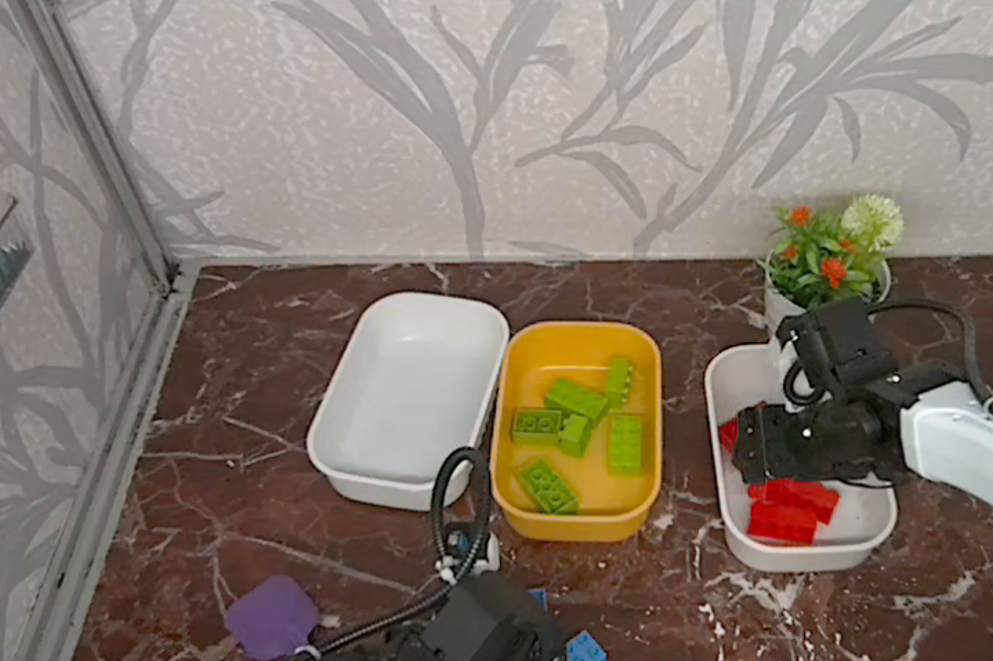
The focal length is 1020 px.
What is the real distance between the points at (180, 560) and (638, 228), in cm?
62.8
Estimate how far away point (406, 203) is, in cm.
120.7
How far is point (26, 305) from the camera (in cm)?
100.9
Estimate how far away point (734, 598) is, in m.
0.955
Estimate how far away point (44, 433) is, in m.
1.035
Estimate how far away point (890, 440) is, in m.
0.713
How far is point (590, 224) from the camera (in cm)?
122.9
